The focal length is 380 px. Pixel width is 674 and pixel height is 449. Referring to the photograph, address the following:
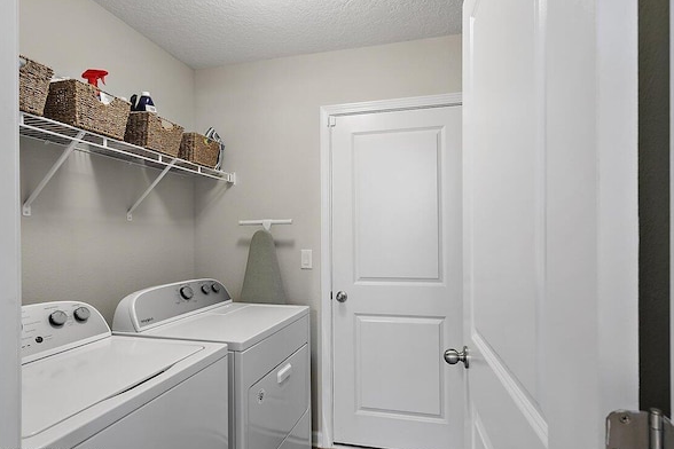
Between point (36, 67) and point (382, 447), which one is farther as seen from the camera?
point (382, 447)

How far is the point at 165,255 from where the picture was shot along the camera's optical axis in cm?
230

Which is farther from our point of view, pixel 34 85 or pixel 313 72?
pixel 313 72

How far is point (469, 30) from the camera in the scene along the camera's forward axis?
107cm

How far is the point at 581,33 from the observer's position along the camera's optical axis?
415 mm

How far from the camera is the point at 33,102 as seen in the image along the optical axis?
1.25 m

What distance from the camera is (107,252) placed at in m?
1.89

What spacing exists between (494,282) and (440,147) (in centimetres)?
154

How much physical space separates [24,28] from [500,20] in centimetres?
176

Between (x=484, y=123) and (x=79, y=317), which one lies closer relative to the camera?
(x=484, y=123)

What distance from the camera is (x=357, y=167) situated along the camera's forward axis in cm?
232

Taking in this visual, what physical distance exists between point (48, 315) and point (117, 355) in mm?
298

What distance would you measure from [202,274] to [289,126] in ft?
3.74

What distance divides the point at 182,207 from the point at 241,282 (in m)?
0.61

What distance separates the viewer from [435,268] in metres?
2.19

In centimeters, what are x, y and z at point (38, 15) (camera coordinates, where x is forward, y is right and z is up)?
(158, -121, 85)

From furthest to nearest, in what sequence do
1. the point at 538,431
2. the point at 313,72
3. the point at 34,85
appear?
1. the point at 313,72
2. the point at 34,85
3. the point at 538,431

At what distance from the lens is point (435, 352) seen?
7.14ft

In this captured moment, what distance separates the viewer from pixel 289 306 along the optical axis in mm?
2206

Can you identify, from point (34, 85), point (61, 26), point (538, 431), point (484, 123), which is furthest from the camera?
point (61, 26)

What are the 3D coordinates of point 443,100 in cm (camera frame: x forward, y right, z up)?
(219, 61, 71)

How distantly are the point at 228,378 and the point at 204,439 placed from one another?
221 mm

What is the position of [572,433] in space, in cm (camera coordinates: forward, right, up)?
(43, 28, -24)
